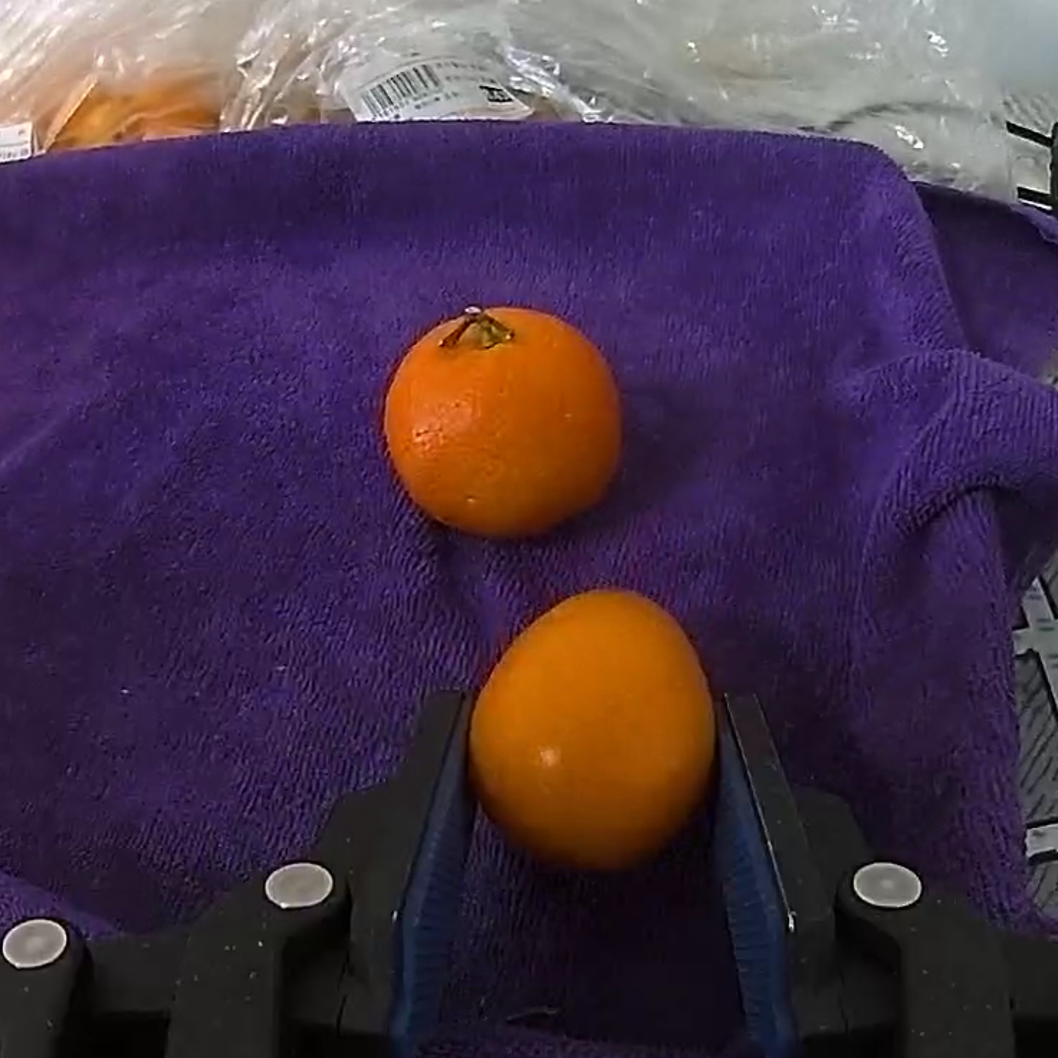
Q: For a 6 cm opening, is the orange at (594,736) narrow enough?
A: yes
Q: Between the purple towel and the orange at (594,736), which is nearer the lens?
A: the orange
